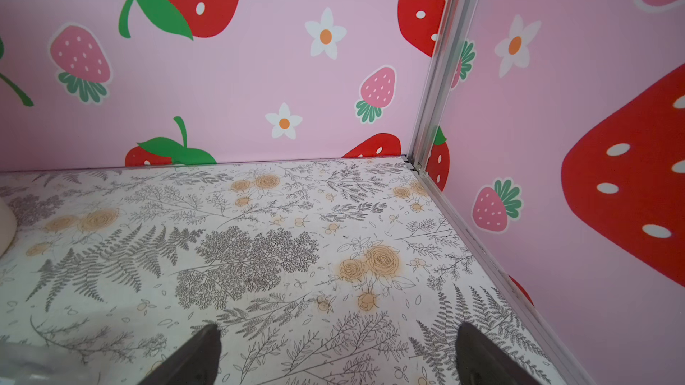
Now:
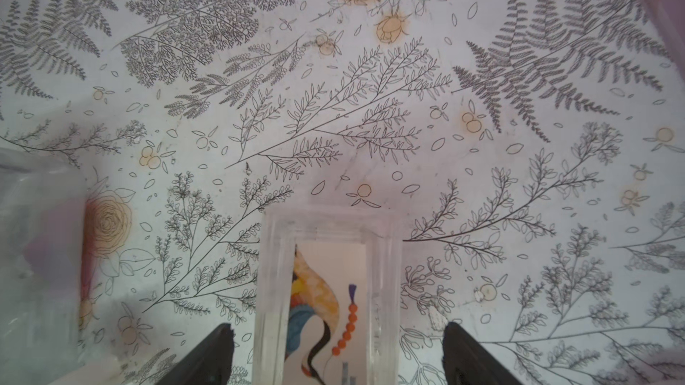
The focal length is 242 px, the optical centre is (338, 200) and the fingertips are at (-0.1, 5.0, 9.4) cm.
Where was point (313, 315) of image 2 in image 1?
out of view
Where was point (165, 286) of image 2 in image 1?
out of view
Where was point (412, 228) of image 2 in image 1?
out of view
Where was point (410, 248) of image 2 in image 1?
out of view
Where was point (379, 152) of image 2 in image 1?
out of view
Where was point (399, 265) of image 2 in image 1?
out of view
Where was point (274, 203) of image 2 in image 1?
out of view
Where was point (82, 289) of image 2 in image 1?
out of view
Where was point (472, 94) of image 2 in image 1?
[423, 362]
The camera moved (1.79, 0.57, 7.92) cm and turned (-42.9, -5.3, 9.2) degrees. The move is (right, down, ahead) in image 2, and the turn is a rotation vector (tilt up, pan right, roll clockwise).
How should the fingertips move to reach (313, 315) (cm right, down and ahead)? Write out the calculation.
Match in image 1: out of view, so can't triangulate
Depth by eye ≈ 8.5 cm
Right of the camera ≈ -0.9 cm
Down from the camera ≈ 3.8 cm
Offset = (right, down, depth) - fingertips = (-0.9, 3.8, 8.5) - (-0.1, 5.0, 9.4) = (-0.8, -1.2, -0.9) cm
Between the fingers? maybe
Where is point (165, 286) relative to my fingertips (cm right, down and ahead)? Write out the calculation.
Match in image 1: out of view, so can't triangulate
Depth by eye ≈ 15.7 cm
Right of the camera ≈ -11.2 cm
Down from the camera ≈ 5.2 cm
Offset = (right, down, depth) - fingertips = (-11.2, 5.2, 15.7) - (-0.1, 5.0, 9.4) = (-11.1, 0.2, 6.3) cm
Between the fingers? no
